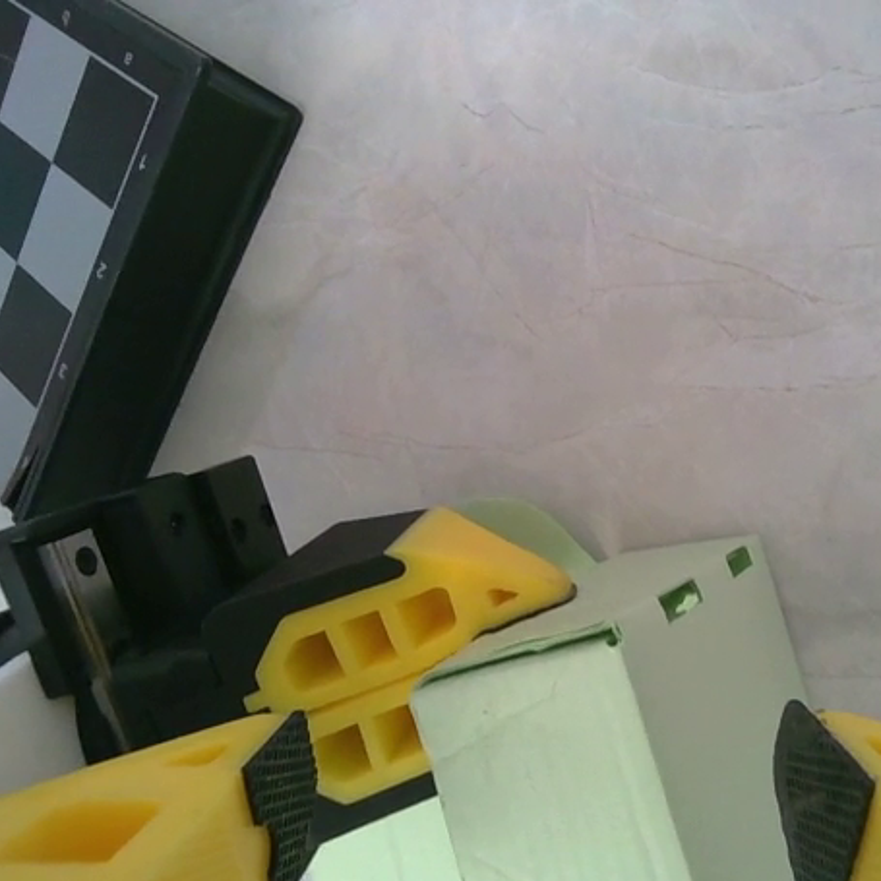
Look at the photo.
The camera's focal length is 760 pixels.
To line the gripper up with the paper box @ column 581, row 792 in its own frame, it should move 0.2 in to the right and 0.9 in down.
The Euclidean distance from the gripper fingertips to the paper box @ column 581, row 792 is 1.0 in.
